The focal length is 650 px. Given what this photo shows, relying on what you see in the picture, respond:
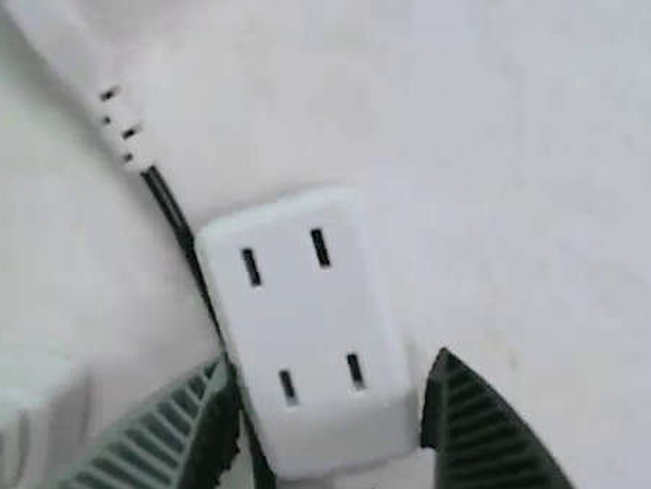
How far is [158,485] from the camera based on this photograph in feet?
0.30

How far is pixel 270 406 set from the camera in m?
0.13

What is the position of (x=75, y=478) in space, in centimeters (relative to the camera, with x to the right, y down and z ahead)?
(-3.4, 3.2, 8.6)

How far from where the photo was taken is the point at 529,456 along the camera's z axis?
0.343 ft

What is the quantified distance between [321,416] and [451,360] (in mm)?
28

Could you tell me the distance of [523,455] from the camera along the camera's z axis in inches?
4.14

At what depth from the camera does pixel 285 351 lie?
0.13m

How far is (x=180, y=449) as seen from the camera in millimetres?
99

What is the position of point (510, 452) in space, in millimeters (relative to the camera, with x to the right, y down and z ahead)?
(29, 33, 107)

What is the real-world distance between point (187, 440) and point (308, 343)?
0.115ft

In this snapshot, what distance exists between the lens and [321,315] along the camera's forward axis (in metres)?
0.13

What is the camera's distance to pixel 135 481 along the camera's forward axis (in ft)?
0.29

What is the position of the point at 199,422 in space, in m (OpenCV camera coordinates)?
(-0.020, 0.029, 0.104)

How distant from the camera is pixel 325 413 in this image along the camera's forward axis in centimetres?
13.2
